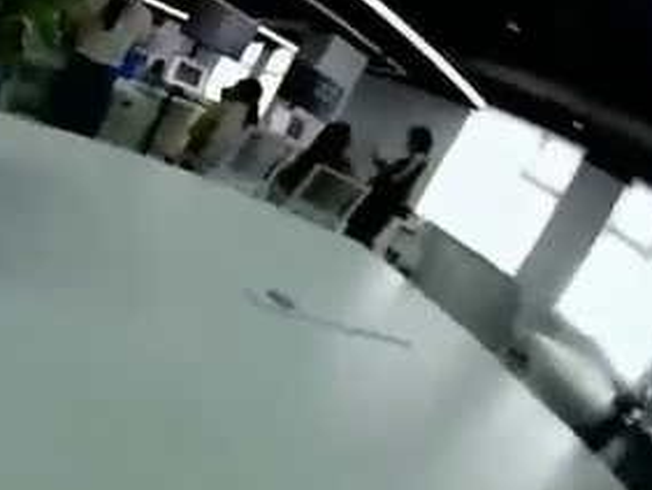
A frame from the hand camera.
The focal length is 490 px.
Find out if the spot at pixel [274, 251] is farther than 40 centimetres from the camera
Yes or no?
yes
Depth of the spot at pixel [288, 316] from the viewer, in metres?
0.544 metres
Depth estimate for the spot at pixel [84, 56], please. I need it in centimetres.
223.9 centimetres
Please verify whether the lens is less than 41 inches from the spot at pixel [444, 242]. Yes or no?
no
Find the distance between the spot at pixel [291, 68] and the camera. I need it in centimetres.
357.7 centimetres
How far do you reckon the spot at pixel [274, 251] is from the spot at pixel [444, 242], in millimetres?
1117 millimetres
